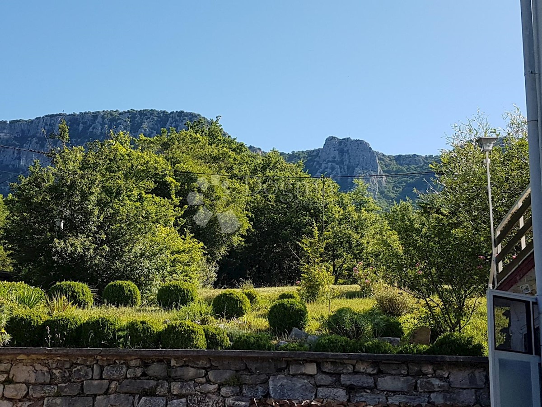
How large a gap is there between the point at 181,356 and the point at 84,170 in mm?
10368

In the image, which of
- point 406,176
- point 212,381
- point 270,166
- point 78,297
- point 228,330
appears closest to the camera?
point 212,381

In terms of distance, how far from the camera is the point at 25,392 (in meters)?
7.72

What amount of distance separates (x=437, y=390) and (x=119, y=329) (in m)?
4.72

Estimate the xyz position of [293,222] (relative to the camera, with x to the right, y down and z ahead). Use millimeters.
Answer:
(1027, 882, 24875)

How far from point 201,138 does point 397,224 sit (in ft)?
74.4

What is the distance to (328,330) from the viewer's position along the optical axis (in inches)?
367

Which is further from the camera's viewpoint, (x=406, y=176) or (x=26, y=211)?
(x=406, y=176)

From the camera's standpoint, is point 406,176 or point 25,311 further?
point 406,176

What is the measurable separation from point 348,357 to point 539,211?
3494 millimetres

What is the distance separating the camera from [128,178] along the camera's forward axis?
20.1 metres

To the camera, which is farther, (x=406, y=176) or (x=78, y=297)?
(x=406, y=176)

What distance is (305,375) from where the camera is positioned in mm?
7375

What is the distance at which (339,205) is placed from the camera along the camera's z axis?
2738cm

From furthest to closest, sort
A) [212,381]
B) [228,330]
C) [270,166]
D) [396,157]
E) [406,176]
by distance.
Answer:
[396,157], [406,176], [270,166], [228,330], [212,381]

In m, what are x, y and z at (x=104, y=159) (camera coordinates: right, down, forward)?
(-5.67, -1.50, 18.39)

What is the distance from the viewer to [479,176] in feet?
34.6

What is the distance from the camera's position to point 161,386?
759cm

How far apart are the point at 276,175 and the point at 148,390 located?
72.0 ft

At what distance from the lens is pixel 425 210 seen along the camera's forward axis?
1197cm

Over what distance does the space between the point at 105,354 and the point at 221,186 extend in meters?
17.8

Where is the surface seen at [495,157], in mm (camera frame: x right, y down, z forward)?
(4587, -947, 11078)

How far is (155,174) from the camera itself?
79.7ft
